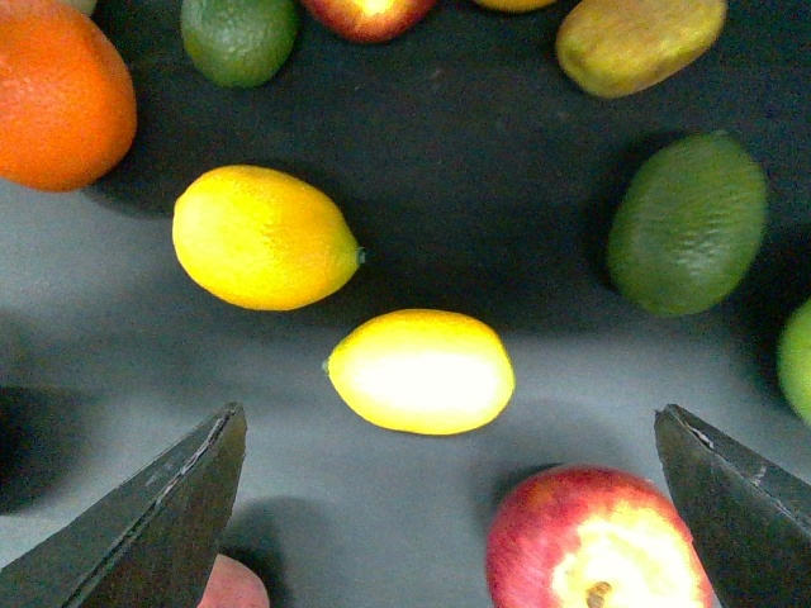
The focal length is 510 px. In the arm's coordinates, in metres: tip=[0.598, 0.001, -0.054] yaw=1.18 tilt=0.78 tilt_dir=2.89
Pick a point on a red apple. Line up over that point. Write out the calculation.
Red apple: at (584, 535)
Where the gripper would land: (460, 432)
Gap right in the picture ≈ 0.044 m
Gap up in the picture ≈ -0.035 m
Picture right, in the arm's axes = (cos(yaw), sin(yaw)) = (cos(1.18), sin(1.18)) = (0.381, 0.925)
Picture up, in the arm's axes = (-sin(yaw), cos(yaw)) = (-0.925, 0.381)
Move = gap right * picture right + gap up * picture up = 0.044 * (0.381, 0.925) + (-0.035) * (-0.925, 0.381) = (0.049, 0.027) m
Goal = tip + move = (0.598, 0.001) + (0.049, 0.027) = (0.647, 0.028) m
Distance to move = sqrt(0.049^2 + 0.027^2) = 0.056 m
Lined up before moving (within 0.02 m)? 0.056 >= 0.02, so no
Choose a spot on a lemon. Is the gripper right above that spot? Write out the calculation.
Lemon: at (418, 370)
Where the gripper would land: (460, 432)
Gap right in the picture ≈ -0.018 m
Gap up in the picture ≈ 0.025 m
Picture right, in the arm's axes = (cos(yaw), sin(yaw)) = (cos(1.18), sin(1.18)) = (0.381, 0.925)
Picture up, in the arm's axes = (-sin(yaw), cos(yaw)) = (-0.925, 0.381)
Move = gap right * picture right + gap up * picture up = -0.018 * (0.381, 0.925) + 0.025 * (-0.925, 0.381) = (-0.030, -0.007) m
Goal = tip + move = (0.598, 0.001) + (-0.030, -0.007) = (0.568, -0.006) m
Distance to move = sqrt((-0.030)^2 + (-0.007)^2) = 0.031 m
Lined up (within 0.02 m)? 0.031 >= 0.02, so no
